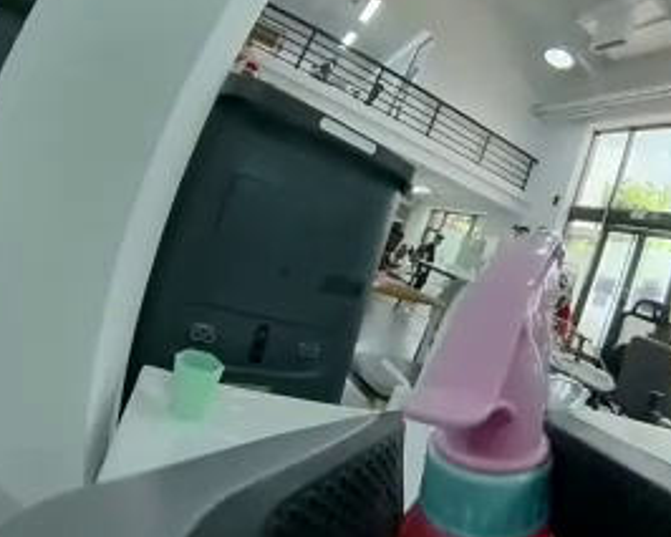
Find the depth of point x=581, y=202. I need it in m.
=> about 5.65 m
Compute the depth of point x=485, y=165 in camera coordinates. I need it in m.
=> about 6.45 m
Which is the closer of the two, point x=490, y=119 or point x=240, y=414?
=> point x=240, y=414
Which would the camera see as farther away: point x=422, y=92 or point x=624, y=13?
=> point x=422, y=92
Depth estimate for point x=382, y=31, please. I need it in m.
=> about 5.78 m
